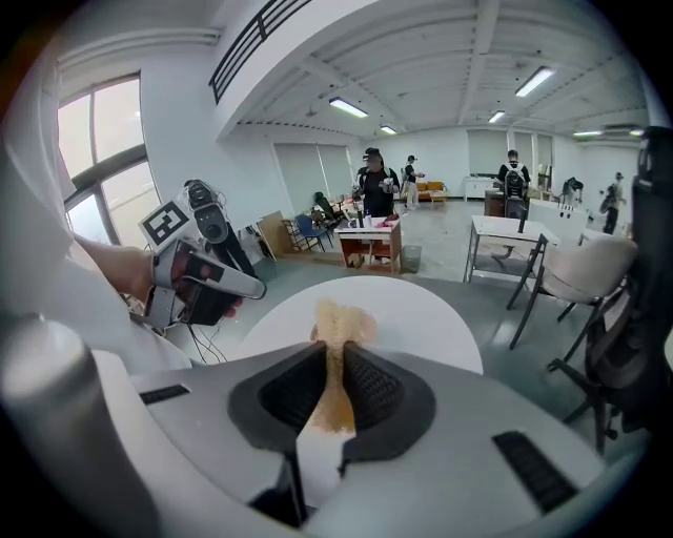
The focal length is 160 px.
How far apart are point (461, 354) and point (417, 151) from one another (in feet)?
20.725

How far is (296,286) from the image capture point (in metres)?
1.911

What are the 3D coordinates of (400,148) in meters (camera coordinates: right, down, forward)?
(2.171, -4.082, 4.582)

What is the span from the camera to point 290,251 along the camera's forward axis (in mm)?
3387

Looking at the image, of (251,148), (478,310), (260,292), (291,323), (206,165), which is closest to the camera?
(260,292)

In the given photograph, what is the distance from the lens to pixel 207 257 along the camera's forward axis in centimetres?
16.2

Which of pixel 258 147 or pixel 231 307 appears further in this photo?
pixel 258 147

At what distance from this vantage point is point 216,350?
131.9 centimetres

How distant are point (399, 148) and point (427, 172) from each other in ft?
4.268

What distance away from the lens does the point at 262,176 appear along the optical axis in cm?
284.3

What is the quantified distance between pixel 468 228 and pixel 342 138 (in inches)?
195.06

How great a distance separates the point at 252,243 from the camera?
8.895ft

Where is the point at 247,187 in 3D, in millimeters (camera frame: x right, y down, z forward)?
(-1742, -1509, 2641)

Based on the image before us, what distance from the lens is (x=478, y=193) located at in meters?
3.894

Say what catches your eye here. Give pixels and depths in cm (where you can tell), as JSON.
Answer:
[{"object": "brush", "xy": [339, 321]}, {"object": "table", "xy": [420, 305], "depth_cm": 32.3}]

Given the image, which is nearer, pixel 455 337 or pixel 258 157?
pixel 455 337

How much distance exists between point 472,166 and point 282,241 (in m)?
6.181

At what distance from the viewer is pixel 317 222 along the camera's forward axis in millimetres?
3864
